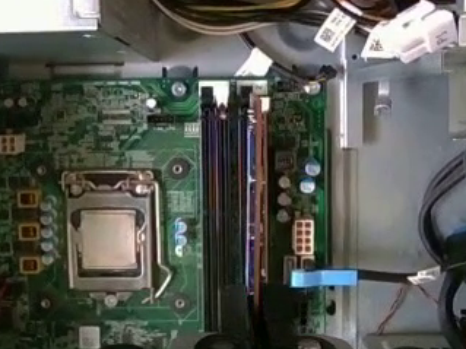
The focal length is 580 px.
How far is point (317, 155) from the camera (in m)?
0.316
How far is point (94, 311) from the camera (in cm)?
32.3
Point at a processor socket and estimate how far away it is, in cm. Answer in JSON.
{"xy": [111, 206], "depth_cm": 31.5}
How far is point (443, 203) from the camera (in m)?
0.333
